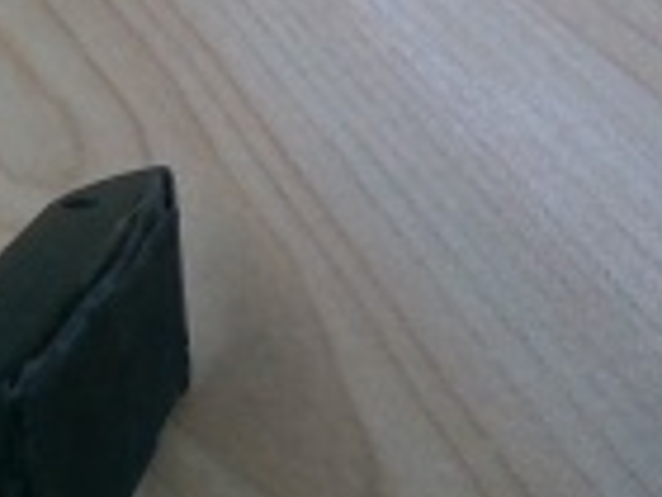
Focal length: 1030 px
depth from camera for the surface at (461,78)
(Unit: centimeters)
Depth: 12.0 cm.

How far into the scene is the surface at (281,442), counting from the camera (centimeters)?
I'd estimate 10.5 cm.

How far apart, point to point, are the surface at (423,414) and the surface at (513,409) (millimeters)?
Roughly 9 mm in a straight line.

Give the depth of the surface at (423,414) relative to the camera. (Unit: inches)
4.1 in from the camera.

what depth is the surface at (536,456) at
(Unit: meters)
Looks like 0.101 m.

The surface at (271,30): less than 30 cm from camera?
yes

